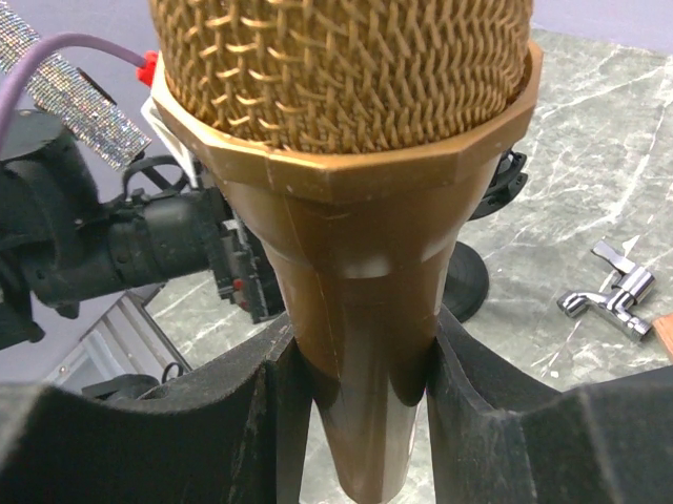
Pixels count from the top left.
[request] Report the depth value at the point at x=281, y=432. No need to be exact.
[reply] 10 centimeters
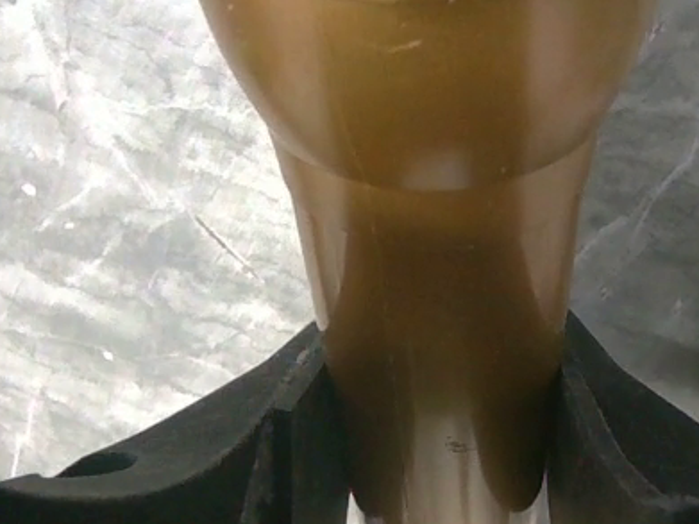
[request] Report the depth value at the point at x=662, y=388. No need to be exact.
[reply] 15 centimeters
